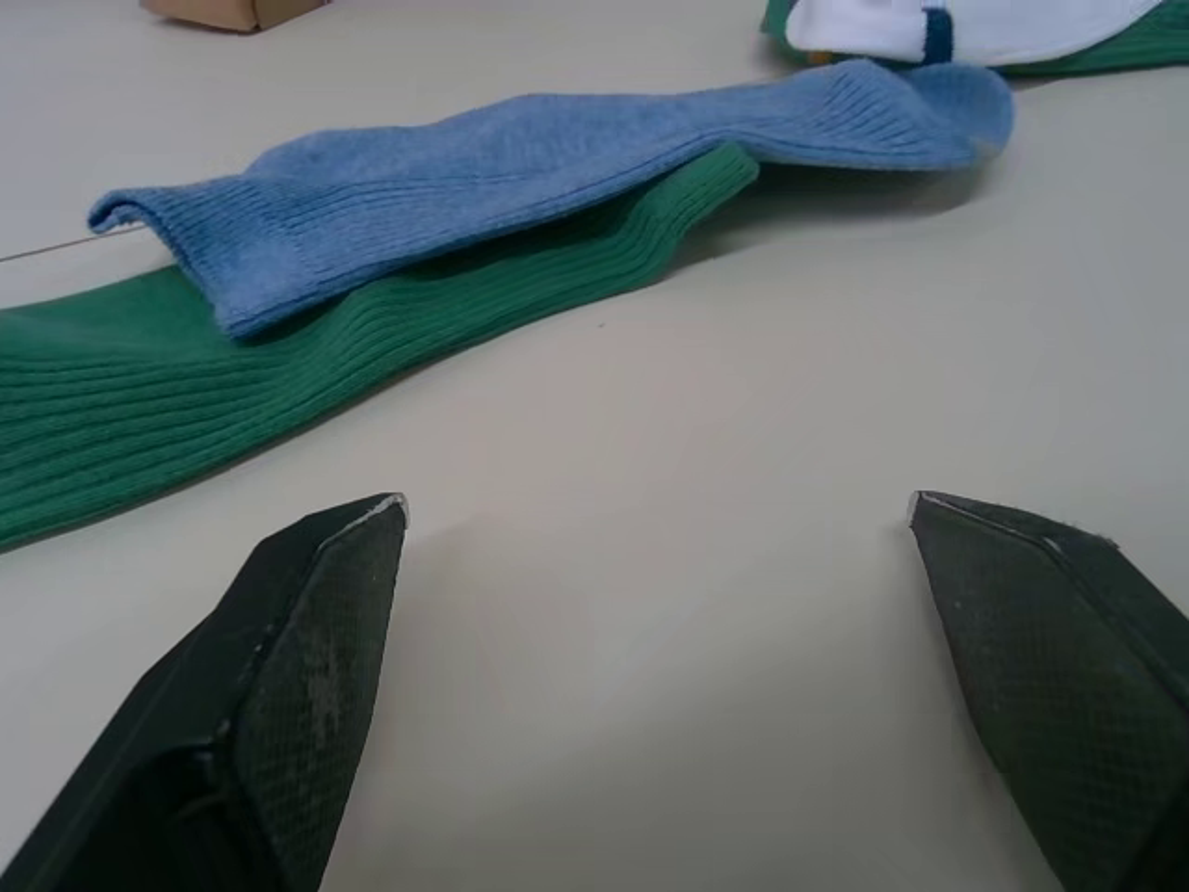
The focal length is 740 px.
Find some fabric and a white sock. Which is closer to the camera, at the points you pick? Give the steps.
Fabric: pixel (337, 209), depth ≈ 16.8 cm
White sock: pixel (996, 32), depth ≈ 22.2 cm
Compare the depths: 16.8 < 22.2
Closer to the camera: fabric
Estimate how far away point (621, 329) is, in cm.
15.8
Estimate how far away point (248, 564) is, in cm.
7.2
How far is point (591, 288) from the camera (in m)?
0.161
